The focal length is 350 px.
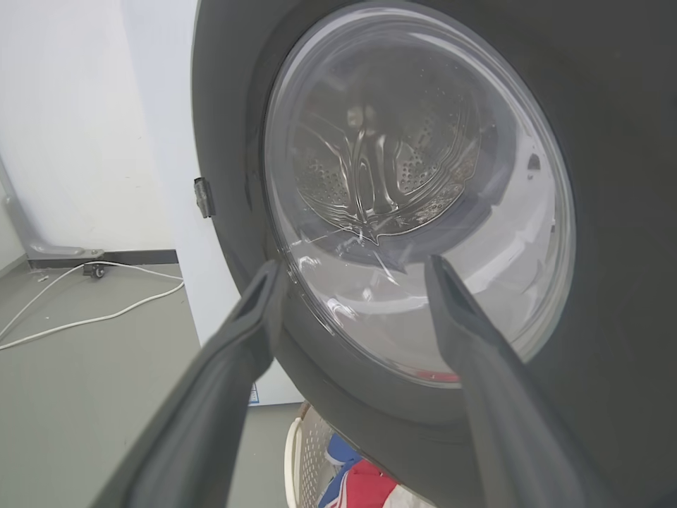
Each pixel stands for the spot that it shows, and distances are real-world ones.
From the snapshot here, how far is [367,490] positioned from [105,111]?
1040mm

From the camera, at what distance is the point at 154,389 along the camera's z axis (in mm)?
742

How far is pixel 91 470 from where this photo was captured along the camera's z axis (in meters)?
0.601

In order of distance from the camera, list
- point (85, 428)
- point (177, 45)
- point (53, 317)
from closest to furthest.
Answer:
point (177, 45)
point (85, 428)
point (53, 317)

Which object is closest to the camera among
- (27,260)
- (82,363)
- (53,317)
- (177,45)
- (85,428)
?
(177,45)

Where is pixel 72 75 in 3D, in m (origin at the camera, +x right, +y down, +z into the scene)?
(-0.657, -0.441, 0.872)

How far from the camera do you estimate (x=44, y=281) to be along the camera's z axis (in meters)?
1.091

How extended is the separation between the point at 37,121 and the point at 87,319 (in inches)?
21.04

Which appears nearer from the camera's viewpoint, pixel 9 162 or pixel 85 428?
pixel 85 428

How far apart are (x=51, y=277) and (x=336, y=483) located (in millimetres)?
1096

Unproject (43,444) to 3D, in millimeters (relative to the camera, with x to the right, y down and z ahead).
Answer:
(-527, 341, 644)

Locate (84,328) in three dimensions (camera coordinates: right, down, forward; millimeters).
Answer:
(-635, 186, 914)

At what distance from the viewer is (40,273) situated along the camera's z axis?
1.121 m

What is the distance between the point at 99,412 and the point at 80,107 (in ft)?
2.433

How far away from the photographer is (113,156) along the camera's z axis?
0.981m

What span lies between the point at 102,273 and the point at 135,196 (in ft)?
0.899

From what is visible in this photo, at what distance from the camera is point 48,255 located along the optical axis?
1091 millimetres

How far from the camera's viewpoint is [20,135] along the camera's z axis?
943 millimetres

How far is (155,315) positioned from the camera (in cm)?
95.0

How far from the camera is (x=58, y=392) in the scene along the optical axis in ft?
2.443

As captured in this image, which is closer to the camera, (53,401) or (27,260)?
(53,401)

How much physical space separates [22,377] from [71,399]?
155mm

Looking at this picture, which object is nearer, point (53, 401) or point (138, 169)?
point (53, 401)
